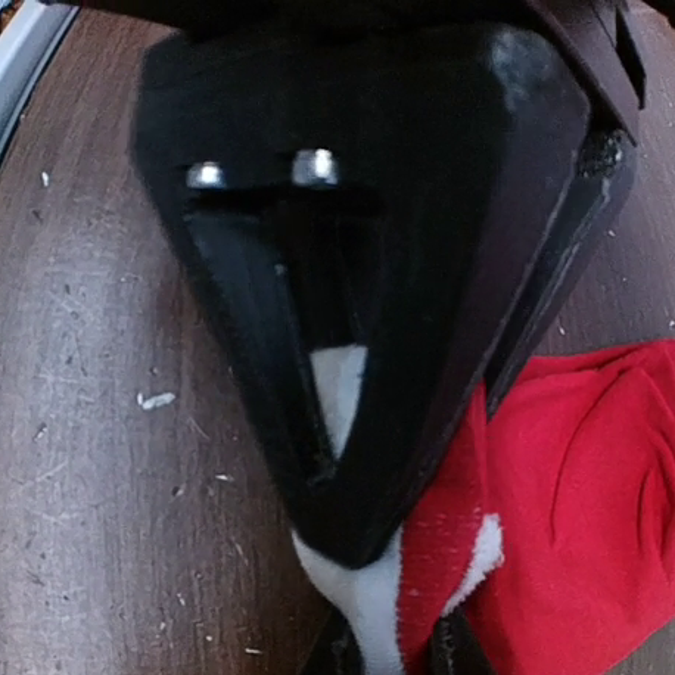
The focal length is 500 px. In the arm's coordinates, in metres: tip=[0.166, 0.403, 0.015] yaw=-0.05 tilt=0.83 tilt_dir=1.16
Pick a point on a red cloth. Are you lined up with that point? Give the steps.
Red cloth: at (643, 472)
Going straight down, the gripper lands at: (394, 619)
Error right in the picture ≈ 0.070 m
Error up in the picture ≈ 0.030 m
Picture right, in the arm's axes = (cos(yaw), sin(yaw)) = (cos(-0.05), sin(-0.05)) = (0.999, -0.050)
Picture up, in the arm's axes = (-sin(yaw), cos(yaw)) = (0.050, 0.999)
Move = error right × picture right + error up × picture up = 0.070 × (0.999, -0.050) + 0.030 × (0.050, 0.999) = (0.071, 0.026) m
Goal = tip + move = (0.166, 0.403) + (0.071, 0.026) = (0.237, 0.429) m
Length of the move = √(0.071² + 0.026²) = 0.076 m
Lined up (within 0.02 m)? 0.076 ≥ 0.02, so no
